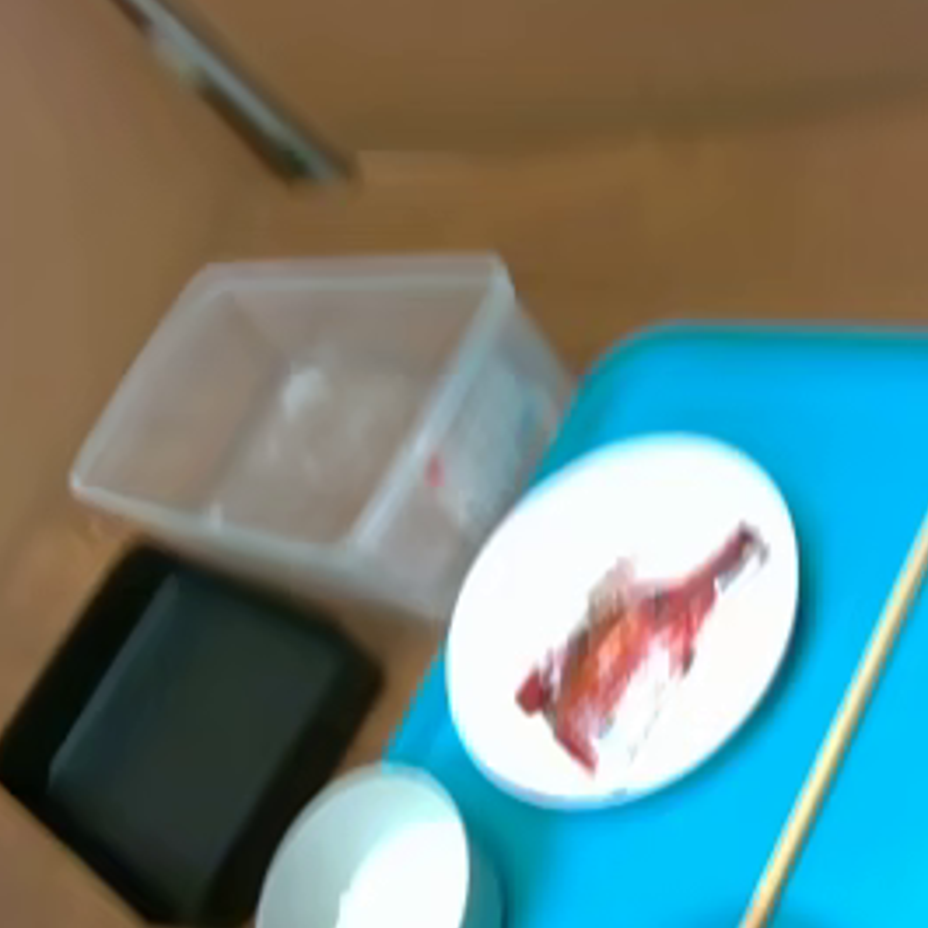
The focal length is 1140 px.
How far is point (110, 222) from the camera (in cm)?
101.5
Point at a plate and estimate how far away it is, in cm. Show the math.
Pixel: (642, 509)
Opposite edges: (481, 763), (768, 476)
Apparent span = sqrt((768 - 481)^2 + (763 - 476)^2) = 406 px
Actual span ≈ 18.8 cm
Distance from the camera = focal length * actual span / apparent span = 1140 * 18.8 / 406 = 52.8 cm
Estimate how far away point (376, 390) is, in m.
0.78
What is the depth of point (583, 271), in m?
0.72
